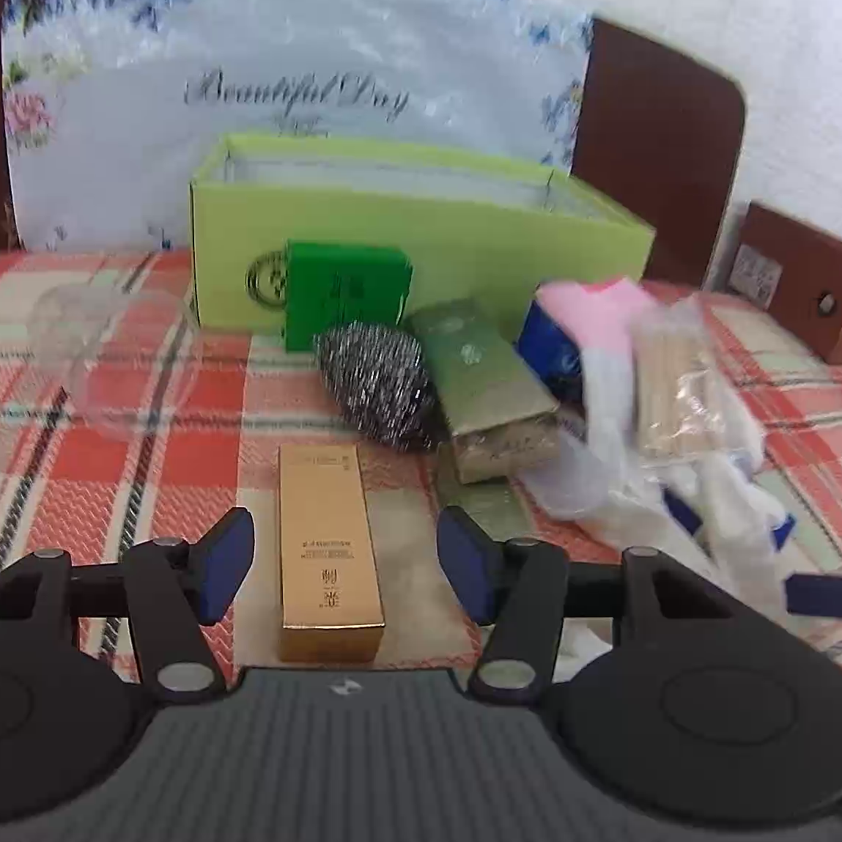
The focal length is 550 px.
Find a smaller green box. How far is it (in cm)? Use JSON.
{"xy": [338, 284], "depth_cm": 27.7}
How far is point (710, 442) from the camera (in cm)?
21.6
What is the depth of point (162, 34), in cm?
33.1
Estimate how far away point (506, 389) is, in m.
0.202
